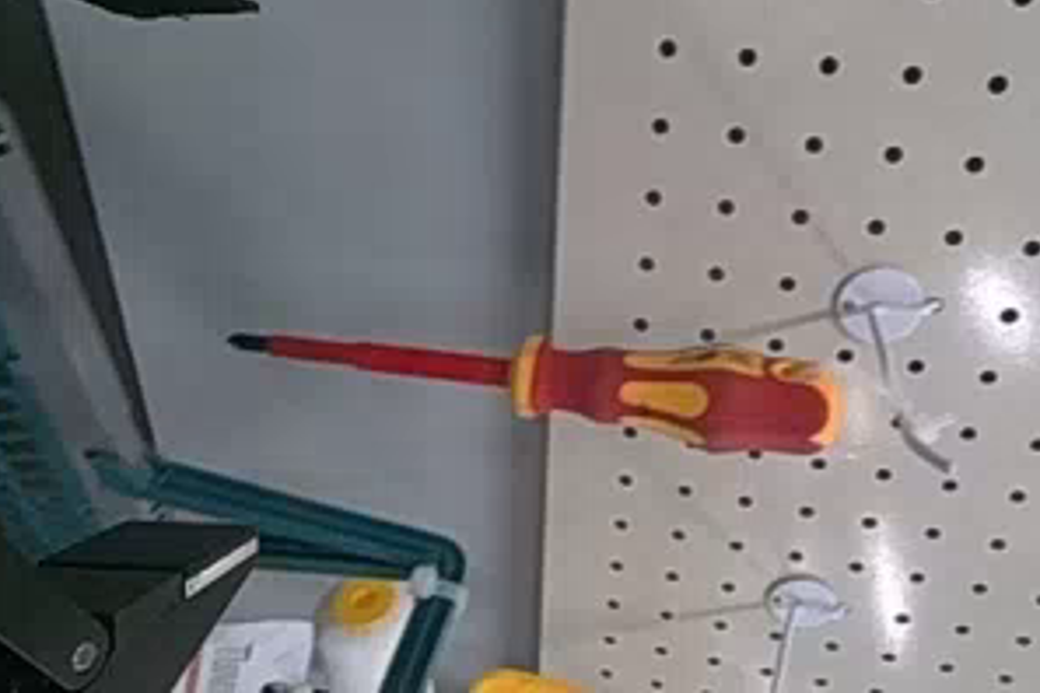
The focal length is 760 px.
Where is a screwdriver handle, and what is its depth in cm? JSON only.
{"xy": [730, 400], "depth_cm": 22.0}
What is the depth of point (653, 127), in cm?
29.2
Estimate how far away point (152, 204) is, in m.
0.387
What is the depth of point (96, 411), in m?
0.224
